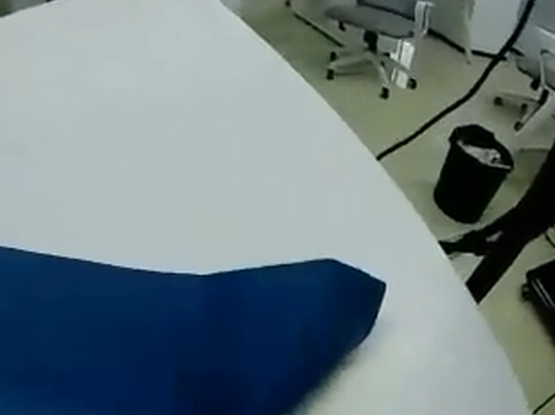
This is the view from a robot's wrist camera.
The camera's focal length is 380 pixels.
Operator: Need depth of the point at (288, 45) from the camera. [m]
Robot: Approx. 2.527 m.
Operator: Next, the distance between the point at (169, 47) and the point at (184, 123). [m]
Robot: Approx. 0.167 m.
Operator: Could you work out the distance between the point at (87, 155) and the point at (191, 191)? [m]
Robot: Approx. 0.085 m.
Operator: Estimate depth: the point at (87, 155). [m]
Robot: Approx. 0.226 m.
